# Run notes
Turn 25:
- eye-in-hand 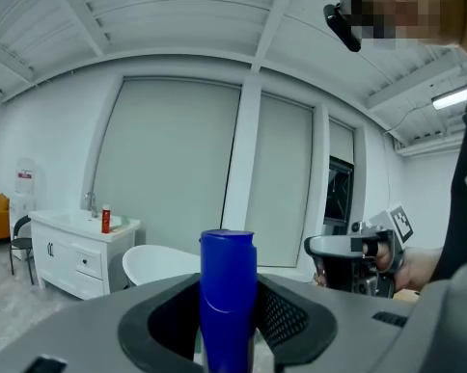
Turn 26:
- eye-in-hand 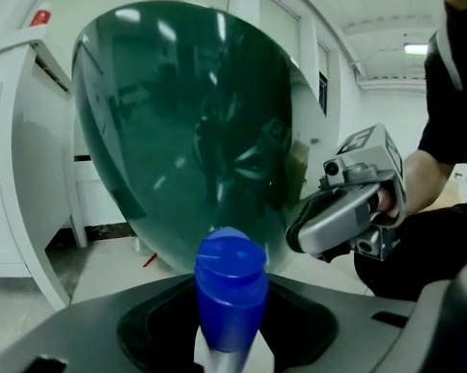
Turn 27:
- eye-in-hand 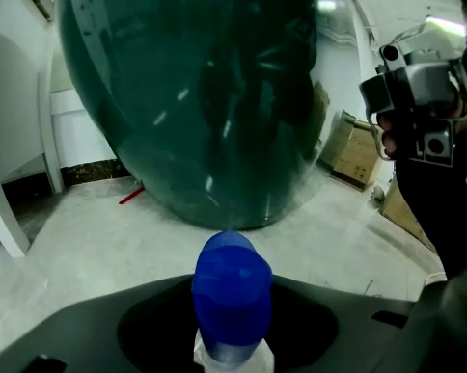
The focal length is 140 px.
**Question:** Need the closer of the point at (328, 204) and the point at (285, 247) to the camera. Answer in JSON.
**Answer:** {"estimate": "point at (285, 247)"}

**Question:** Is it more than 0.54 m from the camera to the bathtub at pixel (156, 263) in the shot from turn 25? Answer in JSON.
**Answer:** {"estimate": true}

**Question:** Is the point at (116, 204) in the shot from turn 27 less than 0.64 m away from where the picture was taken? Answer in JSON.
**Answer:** {"estimate": true}

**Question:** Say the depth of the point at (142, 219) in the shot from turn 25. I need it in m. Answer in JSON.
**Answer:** {"estimate_m": 1.38}

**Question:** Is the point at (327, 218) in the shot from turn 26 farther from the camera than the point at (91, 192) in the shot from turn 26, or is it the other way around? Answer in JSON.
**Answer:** {"estimate": "point at (91, 192) in the shot from turn 26"}

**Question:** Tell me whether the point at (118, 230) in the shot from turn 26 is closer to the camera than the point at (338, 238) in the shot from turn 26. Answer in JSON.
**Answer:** {"estimate": false}

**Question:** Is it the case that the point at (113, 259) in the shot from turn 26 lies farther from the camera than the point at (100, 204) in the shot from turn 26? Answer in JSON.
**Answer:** {"estimate": false}

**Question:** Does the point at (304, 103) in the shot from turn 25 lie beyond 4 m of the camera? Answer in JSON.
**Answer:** {"estimate": false}

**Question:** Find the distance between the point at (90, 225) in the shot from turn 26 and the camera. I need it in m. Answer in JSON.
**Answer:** {"estimate_m": 0.58}

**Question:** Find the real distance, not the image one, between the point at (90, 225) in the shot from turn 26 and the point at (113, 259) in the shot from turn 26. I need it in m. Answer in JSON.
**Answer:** {"estimate_m": 0.27}

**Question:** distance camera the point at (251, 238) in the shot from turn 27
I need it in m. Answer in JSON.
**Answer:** {"estimate_m": 0.38}

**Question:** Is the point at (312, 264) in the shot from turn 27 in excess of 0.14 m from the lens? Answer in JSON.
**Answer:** {"estimate": true}

